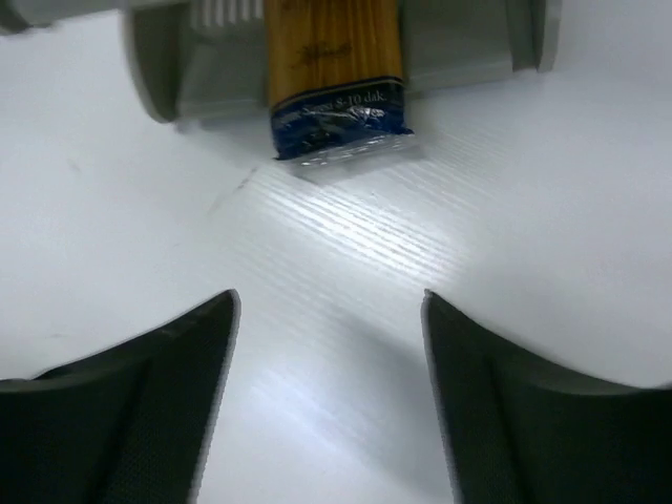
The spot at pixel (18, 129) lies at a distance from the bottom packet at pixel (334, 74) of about 27 centimeters.
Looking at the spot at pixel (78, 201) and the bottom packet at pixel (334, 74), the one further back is the spot at pixel (78, 201).
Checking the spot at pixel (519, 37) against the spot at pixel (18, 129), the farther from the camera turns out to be the spot at pixel (18, 129).
